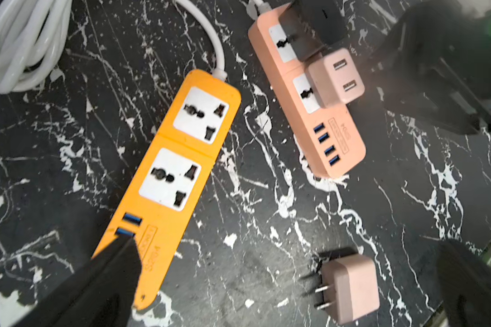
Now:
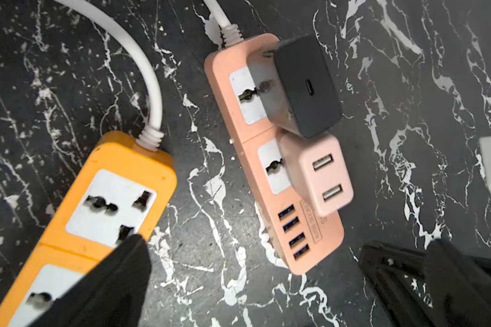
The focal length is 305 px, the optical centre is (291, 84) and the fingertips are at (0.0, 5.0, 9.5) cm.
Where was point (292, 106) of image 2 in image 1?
[314, 27]
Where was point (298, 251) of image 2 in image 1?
[332, 159]
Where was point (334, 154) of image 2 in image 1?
[347, 59]
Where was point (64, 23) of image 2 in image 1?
[159, 7]
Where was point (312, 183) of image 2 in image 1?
[335, 79]
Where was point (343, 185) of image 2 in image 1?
[356, 81]
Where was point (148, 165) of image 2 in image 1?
[222, 86]
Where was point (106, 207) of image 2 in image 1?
[197, 113]
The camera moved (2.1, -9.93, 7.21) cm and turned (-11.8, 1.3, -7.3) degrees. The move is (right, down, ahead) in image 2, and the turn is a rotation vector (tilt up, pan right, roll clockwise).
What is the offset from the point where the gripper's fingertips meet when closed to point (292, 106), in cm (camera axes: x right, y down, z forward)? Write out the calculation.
In image 1: (314, 27)
Lens distortion: small
Without the rotation = (314, 27) rotated by (11.8, -1.3, 7.3) degrees = (320, -38)
Parallax in y = -38 - 106 = -144 px
Pixels from centre = -38 - 84 = -122 px
Depth = (focal length * move down - pixels from centre * move ahead) / parallax = (305 * (-9.93) - (-122) * 7.21) / (-144) = (-3028.65 - (-879.62)) / (-144) = -2149.03 / (-144) = 14.9 cm
Right of the camera = (x - centre x) * depth / focal length = (292 - 291) * 14.9 / 305 = 0.0 cm
Down from the camera = (y - centre y) * depth / focal length = (106 - 84) * 14.9 / 305 = 1.1 cm
From the fingertips = (right, down, depth) - fingertips = (0.0, 1.1, 14.9) - (0.0, 5.0, 9.5) = (0.0, -3.9, 5.4) cm
Between the fingers? no
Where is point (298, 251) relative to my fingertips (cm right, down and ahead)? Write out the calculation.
In image 1: (332, 159)
Lens distortion: small
Without the rotation = (332, 159) rotated by (11.8, -1.3, 7.3) degrees = (318, 99)
Parallax in y = 99 - 251 = -152 px
Pixels from centre = 99 - 84 = 15 px
Depth = (focal length * move down - pixels from centre * move ahead) / parallax = (305 * (-9.93) - 15 * 7.21) / (-152) = (-3028.65 - 108.15) / (-152) = -3136.8 / (-152) = 20.6 cm
Right of the camera ~ 0.5 cm
Down from the camera ~ 10.6 cm
From the fingertips = (right, down, depth) - fingertips = (0.5, 10.6, 20.6) - (0.0, 5.0, 9.5) = (0.5, 5.6, 11.1) cm
Between the fingers? no
